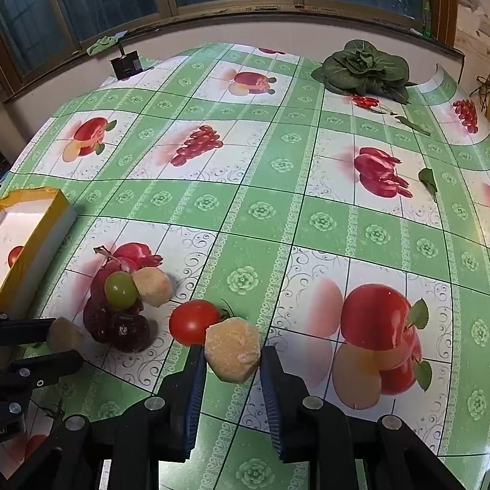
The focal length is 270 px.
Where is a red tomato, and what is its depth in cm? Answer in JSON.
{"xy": [188, 323], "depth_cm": 15.2}
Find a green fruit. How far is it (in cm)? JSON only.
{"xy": [119, 288], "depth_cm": 18.2}
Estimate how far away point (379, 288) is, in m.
0.175
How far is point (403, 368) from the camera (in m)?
0.146
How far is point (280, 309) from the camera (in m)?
0.180
